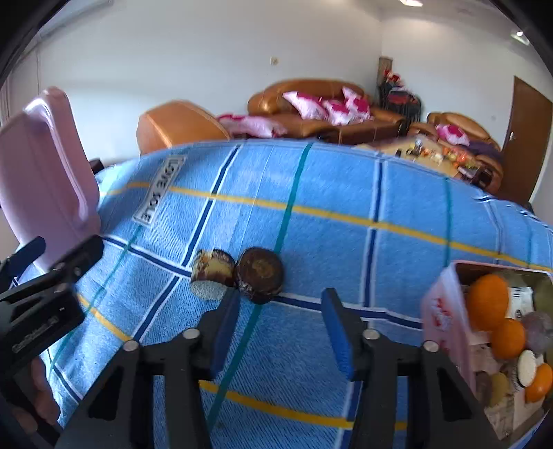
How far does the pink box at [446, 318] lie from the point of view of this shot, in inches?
3.8 in.
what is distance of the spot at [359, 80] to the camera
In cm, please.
259.5 cm.
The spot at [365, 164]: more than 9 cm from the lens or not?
Yes.
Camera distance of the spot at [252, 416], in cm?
8.9 cm.
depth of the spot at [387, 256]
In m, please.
0.161 m.
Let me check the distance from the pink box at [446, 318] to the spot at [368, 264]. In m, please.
0.079 m.
